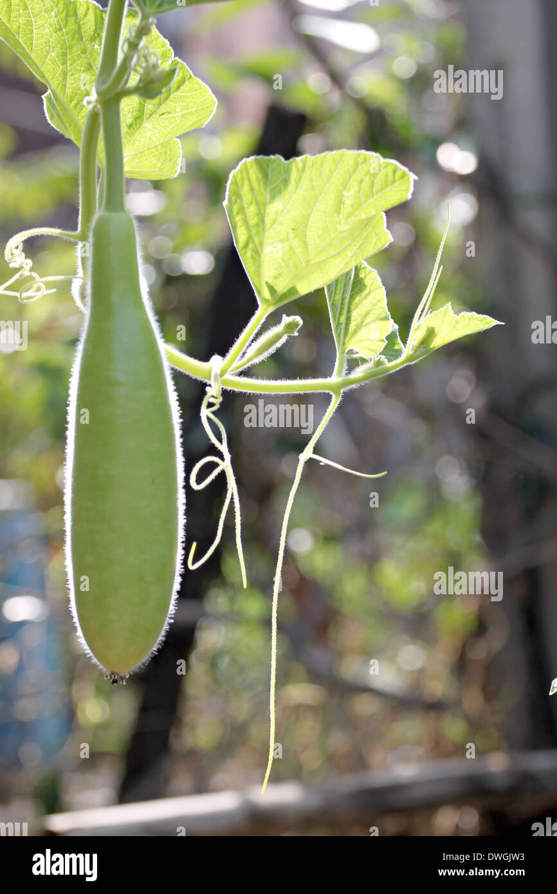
Q: Depth reading at the large green leaf near (310, 217), in meters? Number only.
A: 0.660
Q: Where along the depth axis is the bottle gourd, counting from the camera, in meters? Number only.
A: 0.545
Q: how about the point at (157, 533), is it farther than 0.3 m from the camera
Reply YES or NO.
A: YES.
